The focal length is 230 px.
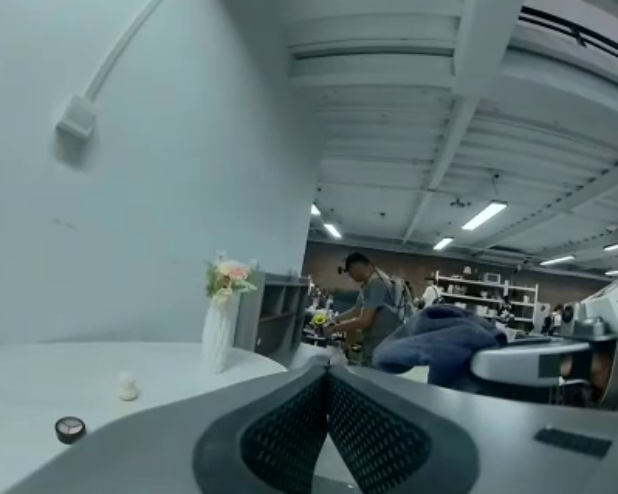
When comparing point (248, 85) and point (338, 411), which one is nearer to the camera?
point (338, 411)

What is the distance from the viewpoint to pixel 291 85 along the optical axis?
5.098 feet

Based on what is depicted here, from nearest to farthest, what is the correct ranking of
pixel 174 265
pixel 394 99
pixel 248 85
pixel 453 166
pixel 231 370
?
pixel 231 370, pixel 174 265, pixel 248 85, pixel 394 99, pixel 453 166

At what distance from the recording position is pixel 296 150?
1.84 metres

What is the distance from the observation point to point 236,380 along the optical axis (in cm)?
57.6

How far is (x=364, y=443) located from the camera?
0.07m

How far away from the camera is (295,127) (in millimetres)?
1733

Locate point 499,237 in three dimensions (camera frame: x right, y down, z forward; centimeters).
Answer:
(405.0, -23.3, 409.6)

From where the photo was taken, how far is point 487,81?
1037 millimetres

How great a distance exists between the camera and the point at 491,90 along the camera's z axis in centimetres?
109.1

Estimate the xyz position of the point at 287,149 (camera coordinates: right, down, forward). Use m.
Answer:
(-0.165, -0.721, 1.663)

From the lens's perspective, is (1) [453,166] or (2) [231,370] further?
(1) [453,166]

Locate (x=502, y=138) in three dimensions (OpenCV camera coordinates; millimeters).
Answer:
(1921, -1121, 1799)

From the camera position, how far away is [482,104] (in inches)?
59.91

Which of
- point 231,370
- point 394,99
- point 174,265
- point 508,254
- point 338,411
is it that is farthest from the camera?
point 508,254

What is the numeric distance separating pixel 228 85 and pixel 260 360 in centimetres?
119.2

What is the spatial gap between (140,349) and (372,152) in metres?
2.85

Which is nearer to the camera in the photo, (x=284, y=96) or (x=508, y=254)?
(x=284, y=96)

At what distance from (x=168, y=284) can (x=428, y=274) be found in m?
5.20

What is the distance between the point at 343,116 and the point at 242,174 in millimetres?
1509

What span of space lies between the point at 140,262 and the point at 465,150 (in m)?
2.97

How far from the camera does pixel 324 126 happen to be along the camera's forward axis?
238.7cm

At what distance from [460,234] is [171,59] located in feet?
17.36
